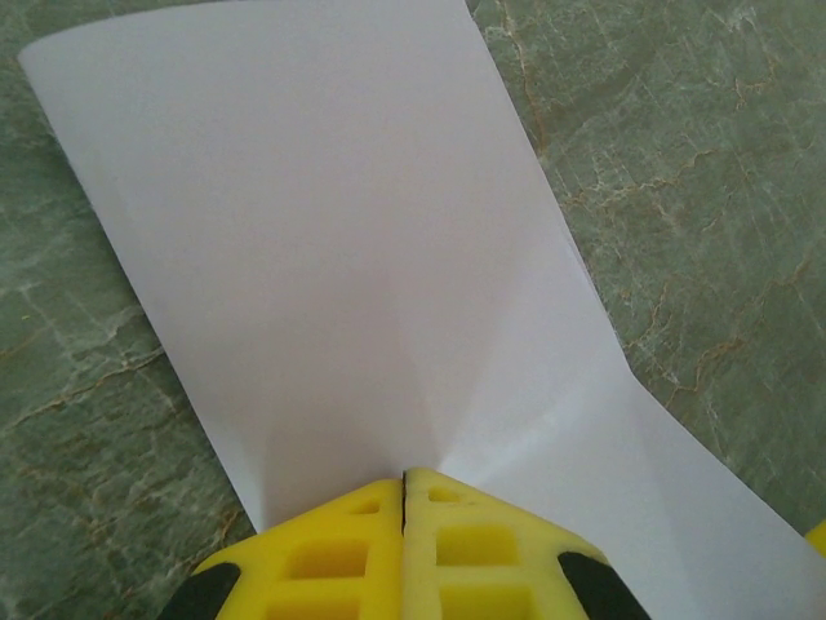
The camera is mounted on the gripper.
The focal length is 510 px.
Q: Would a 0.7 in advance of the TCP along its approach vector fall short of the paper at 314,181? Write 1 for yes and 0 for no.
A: 1
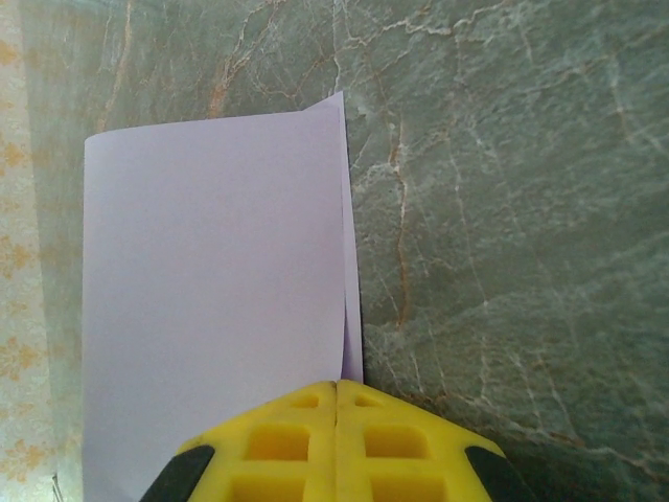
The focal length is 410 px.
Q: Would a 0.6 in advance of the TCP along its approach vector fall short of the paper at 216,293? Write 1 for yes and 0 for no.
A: 1
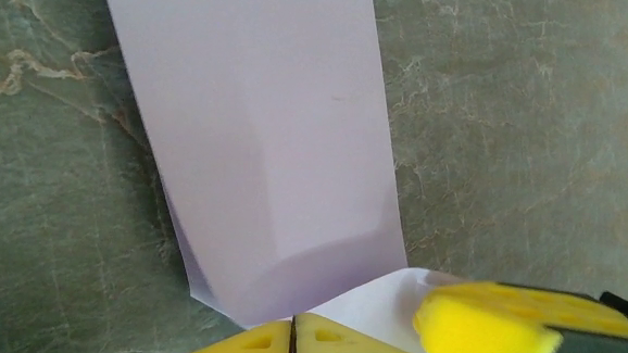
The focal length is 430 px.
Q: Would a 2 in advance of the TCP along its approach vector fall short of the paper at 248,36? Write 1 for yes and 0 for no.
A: 1
